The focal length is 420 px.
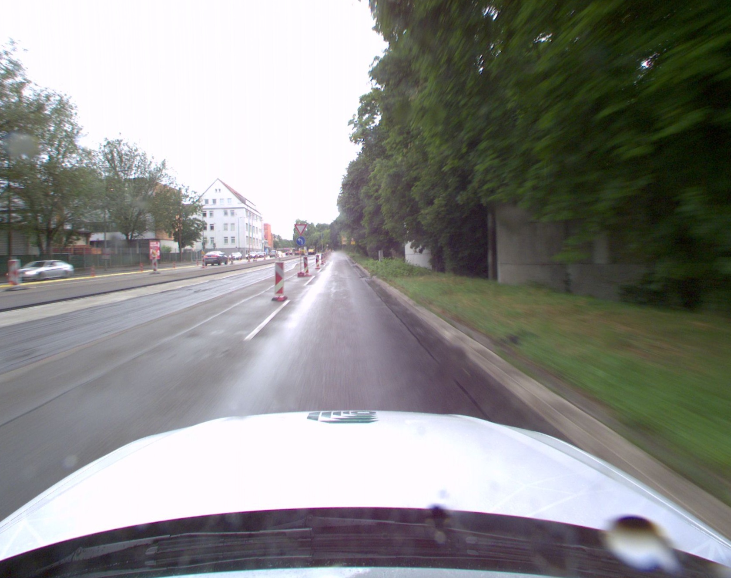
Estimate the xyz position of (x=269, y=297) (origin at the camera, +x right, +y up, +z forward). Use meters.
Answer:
(-3.29, -0.25, 14.06)

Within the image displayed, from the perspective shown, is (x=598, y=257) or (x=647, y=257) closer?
(x=647, y=257)

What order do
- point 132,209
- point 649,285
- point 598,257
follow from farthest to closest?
1. point 132,209
2. point 598,257
3. point 649,285

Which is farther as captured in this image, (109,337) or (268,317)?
(268,317)

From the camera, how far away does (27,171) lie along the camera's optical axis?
984 inches

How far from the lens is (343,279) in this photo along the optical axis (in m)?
22.9

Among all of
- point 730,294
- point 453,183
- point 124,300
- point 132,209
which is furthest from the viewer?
point 132,209

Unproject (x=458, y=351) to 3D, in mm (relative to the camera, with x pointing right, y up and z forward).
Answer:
(1427, -936, 6852)

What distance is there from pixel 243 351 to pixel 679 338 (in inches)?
255

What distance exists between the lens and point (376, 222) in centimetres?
3943

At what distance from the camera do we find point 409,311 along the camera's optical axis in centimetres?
1067

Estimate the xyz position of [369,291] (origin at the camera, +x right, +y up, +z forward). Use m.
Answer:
(0.07, -0.07, 15.74)

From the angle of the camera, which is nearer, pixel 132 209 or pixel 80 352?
pixel 80 352

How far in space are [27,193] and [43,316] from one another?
68.9 feet

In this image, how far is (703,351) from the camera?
5.66m

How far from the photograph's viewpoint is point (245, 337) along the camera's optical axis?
754 centimetres

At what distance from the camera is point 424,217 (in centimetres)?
2024

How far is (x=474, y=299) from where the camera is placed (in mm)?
10744

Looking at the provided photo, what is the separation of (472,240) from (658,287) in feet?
38.5

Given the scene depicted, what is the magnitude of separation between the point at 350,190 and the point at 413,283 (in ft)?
126

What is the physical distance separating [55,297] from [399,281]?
478 inches

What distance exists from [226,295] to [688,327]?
1256cm

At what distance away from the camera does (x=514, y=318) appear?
7.95 m
